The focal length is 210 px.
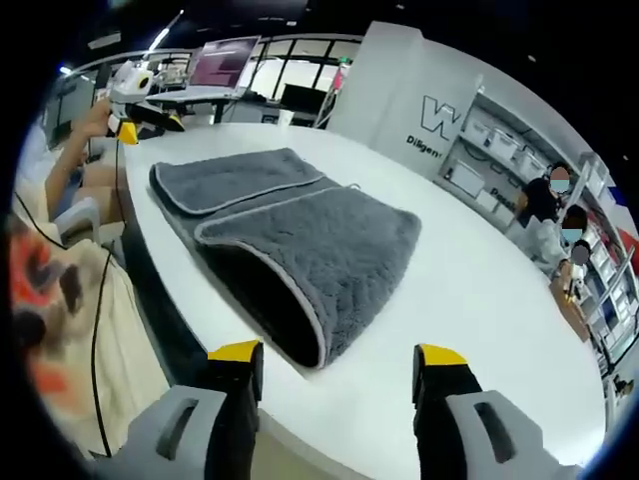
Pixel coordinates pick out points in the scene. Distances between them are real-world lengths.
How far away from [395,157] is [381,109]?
698 mm

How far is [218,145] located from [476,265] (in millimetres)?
676

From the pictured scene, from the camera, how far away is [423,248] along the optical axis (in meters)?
0.348

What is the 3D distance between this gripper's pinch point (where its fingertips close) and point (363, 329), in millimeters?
49

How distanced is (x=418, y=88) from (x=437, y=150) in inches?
35.19

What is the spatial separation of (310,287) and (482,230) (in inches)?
32.78

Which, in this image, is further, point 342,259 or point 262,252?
point 342,259

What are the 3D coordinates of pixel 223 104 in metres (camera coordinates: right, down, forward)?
(-0.448, -0.598, 0.639)

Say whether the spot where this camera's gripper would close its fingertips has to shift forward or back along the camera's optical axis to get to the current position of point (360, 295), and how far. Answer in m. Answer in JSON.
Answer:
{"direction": "forward", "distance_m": 0.055}

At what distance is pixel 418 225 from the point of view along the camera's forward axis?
36.5cm

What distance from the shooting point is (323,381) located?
131 mm

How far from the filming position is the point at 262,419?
96 mm

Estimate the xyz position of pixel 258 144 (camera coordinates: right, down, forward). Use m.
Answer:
(-0.206, -0.294, 0.519)

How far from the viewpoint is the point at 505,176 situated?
72.50 inches

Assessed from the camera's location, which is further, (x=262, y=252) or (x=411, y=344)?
(x=411, y=344)

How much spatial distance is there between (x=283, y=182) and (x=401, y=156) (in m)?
2.638

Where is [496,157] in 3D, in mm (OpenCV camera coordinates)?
(1598, -882, 1430)

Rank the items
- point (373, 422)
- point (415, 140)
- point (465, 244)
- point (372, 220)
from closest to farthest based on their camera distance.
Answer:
point (373, 422) < point (372, 220) < point (465, 244) < point (415, 140)

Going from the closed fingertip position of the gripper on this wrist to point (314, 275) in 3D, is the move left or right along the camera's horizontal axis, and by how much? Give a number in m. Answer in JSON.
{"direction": "left", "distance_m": 0.025}

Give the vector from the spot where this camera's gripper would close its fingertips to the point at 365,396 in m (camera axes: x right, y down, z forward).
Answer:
(0.015, 0.055, 0.001)

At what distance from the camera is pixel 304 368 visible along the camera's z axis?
5.31 inches

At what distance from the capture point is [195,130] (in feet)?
1.666

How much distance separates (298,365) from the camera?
0.444ft

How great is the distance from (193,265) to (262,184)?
0.185 metres

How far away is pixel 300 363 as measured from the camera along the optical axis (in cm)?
13.7

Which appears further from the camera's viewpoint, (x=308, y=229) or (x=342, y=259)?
(x=308, y=229)

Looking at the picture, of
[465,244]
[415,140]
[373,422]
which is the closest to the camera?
[373,422]
